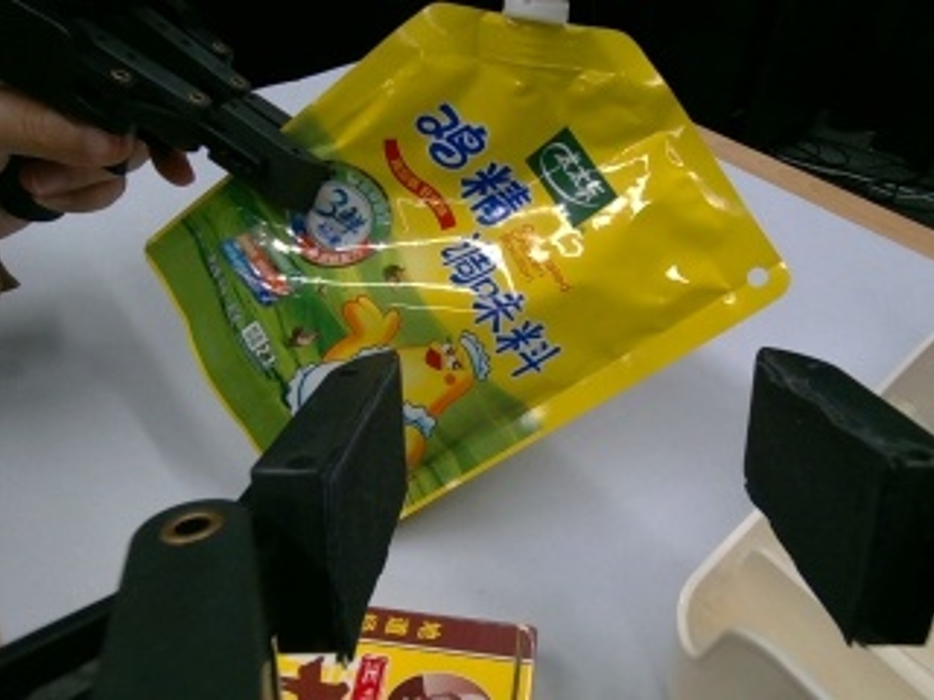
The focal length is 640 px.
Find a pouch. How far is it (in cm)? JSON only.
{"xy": [491, 249], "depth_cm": 23.0}
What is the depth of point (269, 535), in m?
0.068
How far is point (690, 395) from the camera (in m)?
0.321
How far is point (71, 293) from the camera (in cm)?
35.4
